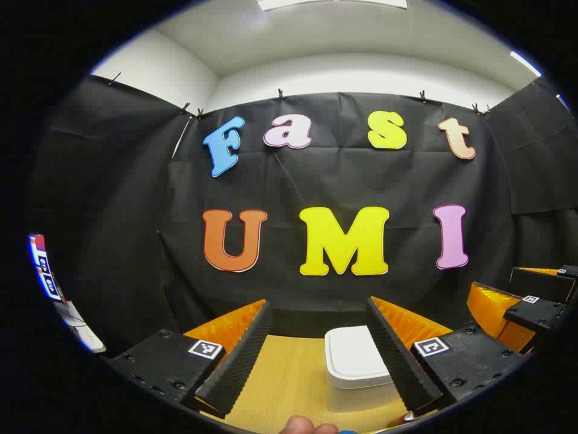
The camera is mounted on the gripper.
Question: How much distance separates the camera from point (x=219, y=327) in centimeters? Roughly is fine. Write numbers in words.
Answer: Ten centimetres.

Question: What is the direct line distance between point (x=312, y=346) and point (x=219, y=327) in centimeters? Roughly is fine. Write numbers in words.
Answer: Sixty-nine centimetres.

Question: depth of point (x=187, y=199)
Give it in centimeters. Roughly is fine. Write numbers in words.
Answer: Seventy-nine centimetres.

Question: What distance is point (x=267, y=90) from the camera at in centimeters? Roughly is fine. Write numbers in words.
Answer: Eighty-six centimetres.

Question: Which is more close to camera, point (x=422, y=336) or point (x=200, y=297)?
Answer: Point (x=422, y=336).

